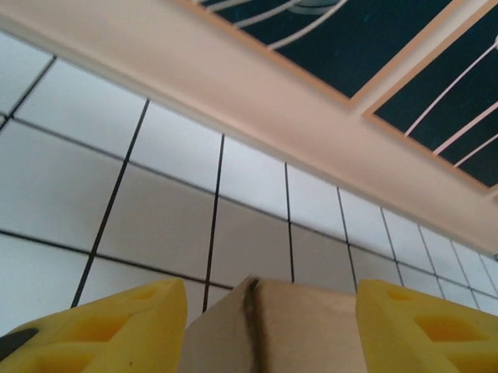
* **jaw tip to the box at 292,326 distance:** 4.6 centimeters
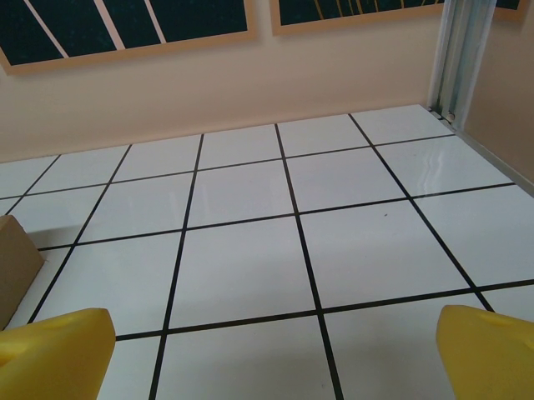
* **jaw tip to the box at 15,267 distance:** 24.7 centimeters
